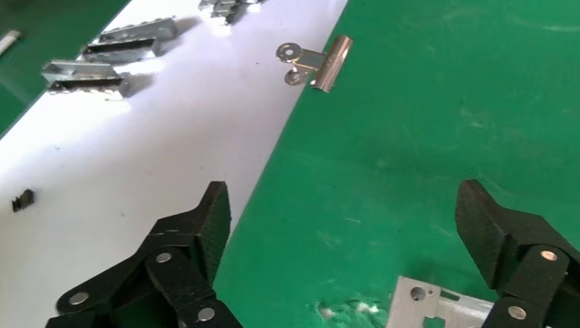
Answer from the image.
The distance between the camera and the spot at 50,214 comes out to 48 centimeters.
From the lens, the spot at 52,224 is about 47 centimeters away.
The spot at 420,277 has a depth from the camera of 24 centimeters.
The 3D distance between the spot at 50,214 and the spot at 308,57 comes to 36 centimeters.
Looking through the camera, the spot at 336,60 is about 36 centimeters away.
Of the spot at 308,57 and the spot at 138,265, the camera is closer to the spot at 138,265.
